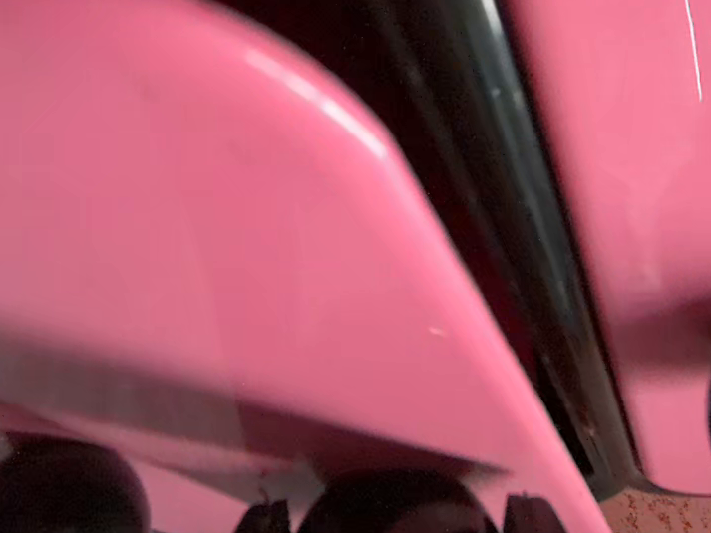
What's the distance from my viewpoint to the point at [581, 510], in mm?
119 millimetres

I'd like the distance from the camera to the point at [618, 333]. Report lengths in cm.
8.8 centimetres

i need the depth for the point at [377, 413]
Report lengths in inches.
3.4 inches

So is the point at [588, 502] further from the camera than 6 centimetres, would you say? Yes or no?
yes

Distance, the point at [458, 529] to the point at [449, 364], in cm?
2.6 centimetres

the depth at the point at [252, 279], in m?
0.062 metres

